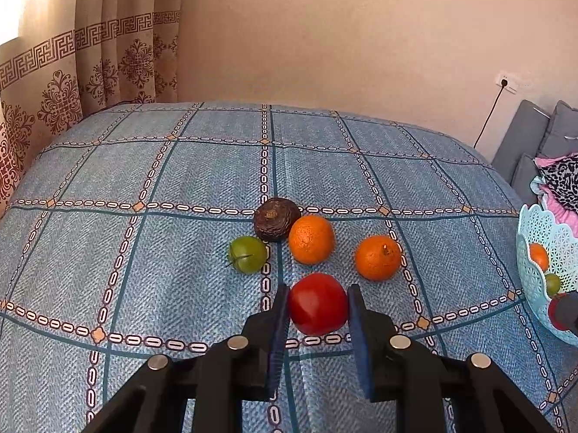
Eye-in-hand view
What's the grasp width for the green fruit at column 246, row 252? About 3.0 cm
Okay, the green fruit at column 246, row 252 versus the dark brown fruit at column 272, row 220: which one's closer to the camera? The green fruit
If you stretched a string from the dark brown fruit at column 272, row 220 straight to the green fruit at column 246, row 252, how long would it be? About 4.1 cm
